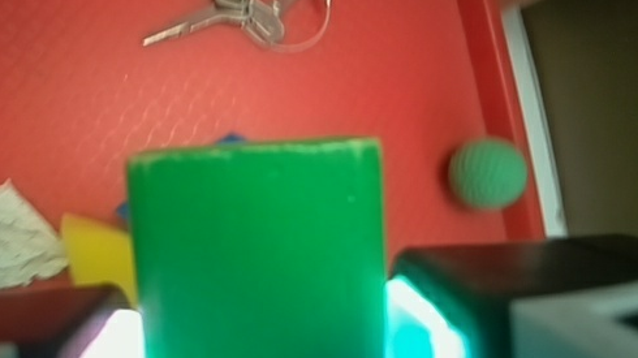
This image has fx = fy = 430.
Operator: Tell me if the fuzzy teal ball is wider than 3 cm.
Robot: yes
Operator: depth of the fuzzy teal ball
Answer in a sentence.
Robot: The scene depth at the fuzzy teal ball is 23.0 cm.
